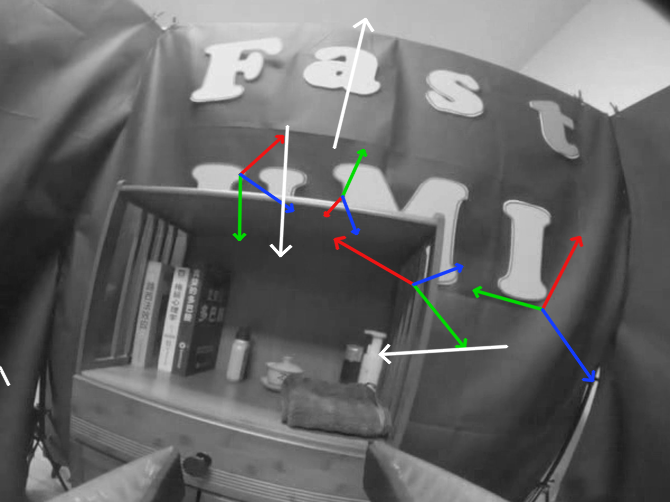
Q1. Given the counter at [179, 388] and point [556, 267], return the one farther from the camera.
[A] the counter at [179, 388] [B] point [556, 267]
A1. [B] point [556, 267]

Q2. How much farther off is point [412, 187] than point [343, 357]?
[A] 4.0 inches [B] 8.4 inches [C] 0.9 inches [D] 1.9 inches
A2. [B] 8.4 inches

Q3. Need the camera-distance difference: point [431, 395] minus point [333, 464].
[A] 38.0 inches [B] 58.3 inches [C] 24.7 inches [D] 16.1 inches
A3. [D] 16.1 inches

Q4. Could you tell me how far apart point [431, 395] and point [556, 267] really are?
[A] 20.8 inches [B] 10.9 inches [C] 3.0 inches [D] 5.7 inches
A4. [A] 20.8 inches

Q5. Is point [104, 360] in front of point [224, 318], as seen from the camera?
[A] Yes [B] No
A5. [A] Yes

